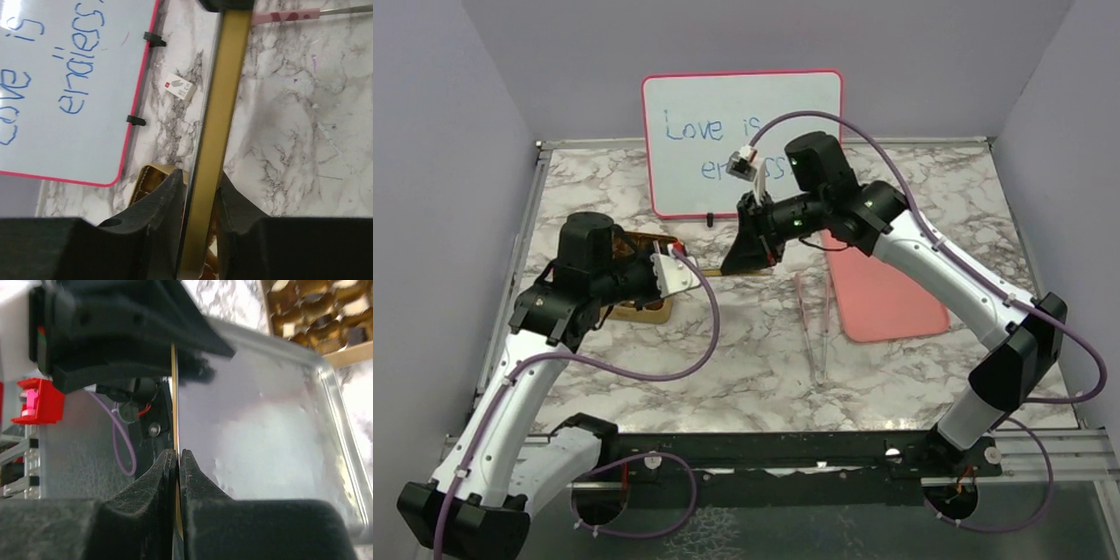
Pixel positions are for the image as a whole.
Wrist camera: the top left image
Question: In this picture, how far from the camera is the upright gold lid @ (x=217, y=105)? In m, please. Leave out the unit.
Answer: 0.096

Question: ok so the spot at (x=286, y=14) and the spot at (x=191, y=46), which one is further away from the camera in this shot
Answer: spot at (x=191, y=46)

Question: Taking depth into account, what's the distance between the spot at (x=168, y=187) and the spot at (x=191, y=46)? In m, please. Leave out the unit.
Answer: 0.381

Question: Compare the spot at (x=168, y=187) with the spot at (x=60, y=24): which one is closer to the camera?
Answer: spot at (x=168, y=187)

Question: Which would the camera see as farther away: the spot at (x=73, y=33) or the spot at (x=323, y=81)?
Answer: spot at (x=73, y=33)

